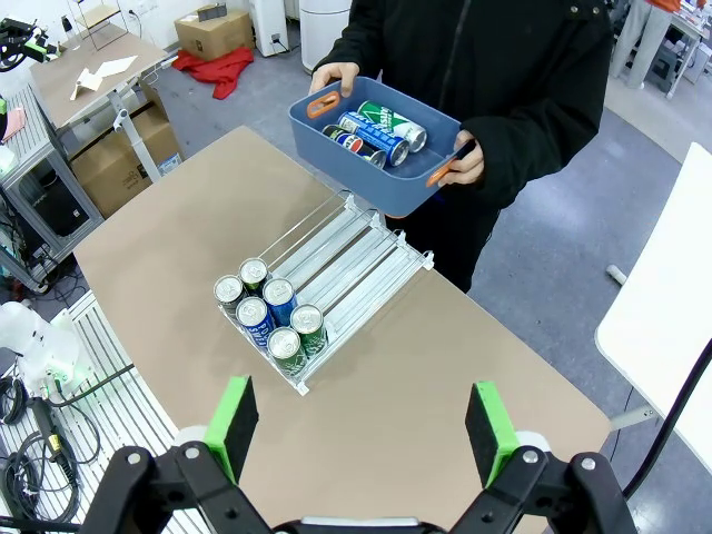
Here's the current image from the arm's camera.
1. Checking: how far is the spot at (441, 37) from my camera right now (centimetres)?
63.3 cm.
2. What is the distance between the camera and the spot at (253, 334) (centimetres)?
64.8 cm.
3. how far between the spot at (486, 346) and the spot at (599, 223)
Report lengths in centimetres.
176.4 cm.
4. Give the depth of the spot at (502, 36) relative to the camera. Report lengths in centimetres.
56.6 cm.
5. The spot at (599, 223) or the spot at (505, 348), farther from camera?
The spot at (599, 223).
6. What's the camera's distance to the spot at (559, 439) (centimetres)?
64.8 cm.
